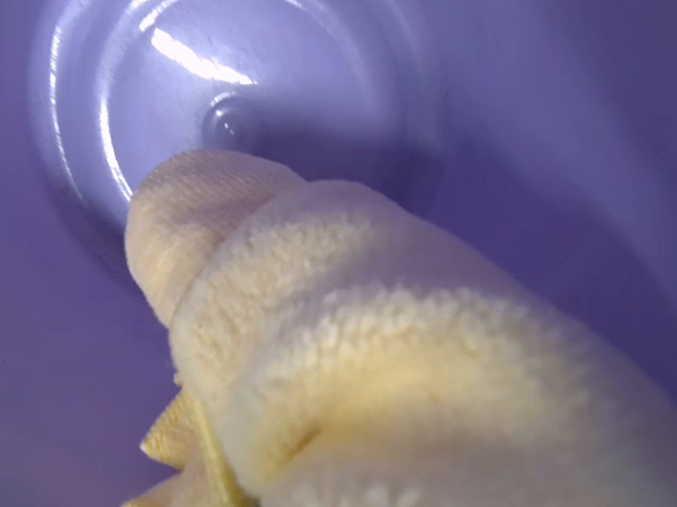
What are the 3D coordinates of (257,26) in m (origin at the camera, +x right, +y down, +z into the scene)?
(-0.028, -0.071, 0.163)

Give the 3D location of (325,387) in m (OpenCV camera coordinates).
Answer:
(-0.002, 0.017, 0.071)

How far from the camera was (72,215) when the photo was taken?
0.17 metres

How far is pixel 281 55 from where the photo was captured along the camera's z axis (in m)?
0.17

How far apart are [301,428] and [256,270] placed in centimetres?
2.2

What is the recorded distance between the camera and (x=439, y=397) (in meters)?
0.07

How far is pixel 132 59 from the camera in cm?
16.4

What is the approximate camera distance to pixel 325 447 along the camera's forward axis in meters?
0.07

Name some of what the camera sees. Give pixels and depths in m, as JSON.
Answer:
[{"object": "cloth", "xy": [390, 391], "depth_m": 0.071}]

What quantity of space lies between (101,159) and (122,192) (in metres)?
0.01

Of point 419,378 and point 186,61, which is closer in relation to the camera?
point 419,378

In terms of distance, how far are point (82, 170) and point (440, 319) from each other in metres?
0.15

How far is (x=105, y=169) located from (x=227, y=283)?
122 mm

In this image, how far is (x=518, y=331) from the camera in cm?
6.9

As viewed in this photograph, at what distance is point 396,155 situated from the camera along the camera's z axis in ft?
0.56

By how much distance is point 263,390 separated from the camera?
2.85 inches
